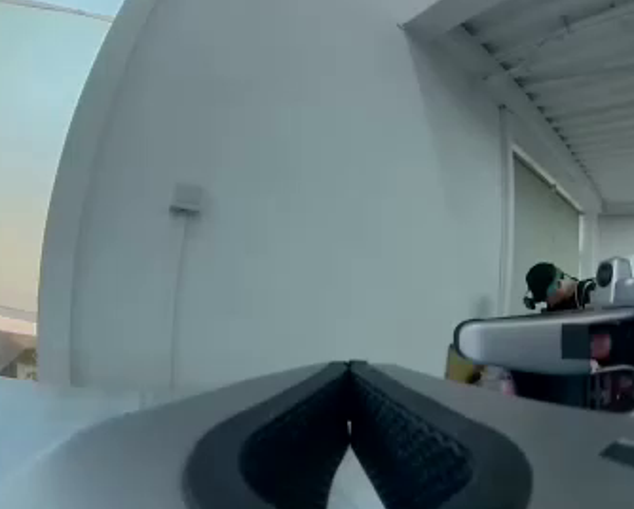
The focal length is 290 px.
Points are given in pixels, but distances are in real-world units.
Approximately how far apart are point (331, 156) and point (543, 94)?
247.6cm

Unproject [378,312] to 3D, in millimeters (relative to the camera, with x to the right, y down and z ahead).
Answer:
(266, 256, 1226)

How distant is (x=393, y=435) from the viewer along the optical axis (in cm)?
8.0

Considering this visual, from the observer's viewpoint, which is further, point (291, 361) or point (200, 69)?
point (291, 361)

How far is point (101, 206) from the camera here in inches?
26.97

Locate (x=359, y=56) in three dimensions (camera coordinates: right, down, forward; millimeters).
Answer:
(188, -918, 1132)

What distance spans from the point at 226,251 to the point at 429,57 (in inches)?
63.68

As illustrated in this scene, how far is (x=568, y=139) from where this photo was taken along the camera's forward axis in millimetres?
2568

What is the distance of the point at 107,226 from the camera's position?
69.7cm

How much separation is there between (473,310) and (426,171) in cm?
95.6

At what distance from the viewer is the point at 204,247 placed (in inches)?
33.14

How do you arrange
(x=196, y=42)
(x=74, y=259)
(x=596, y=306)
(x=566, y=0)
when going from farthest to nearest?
(x=566, y=0), (x=196, y=42), (x=74, y=259), (x=596, y=306)

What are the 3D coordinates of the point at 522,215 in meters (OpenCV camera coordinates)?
(2.077, -0.360, 2.464)

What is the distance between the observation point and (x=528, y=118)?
6.977 feet

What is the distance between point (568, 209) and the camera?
12.221 feet

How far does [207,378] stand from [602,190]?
6.477 meters

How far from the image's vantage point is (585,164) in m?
3.032

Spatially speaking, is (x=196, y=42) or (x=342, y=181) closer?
(x=196, y=42)

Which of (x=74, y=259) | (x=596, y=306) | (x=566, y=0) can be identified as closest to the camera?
(x=596, y=306)

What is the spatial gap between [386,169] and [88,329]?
48.90 inches

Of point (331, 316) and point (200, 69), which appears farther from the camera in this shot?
point (331, 316)

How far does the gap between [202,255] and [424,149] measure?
119.4cm

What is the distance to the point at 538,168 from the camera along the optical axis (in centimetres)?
268.1
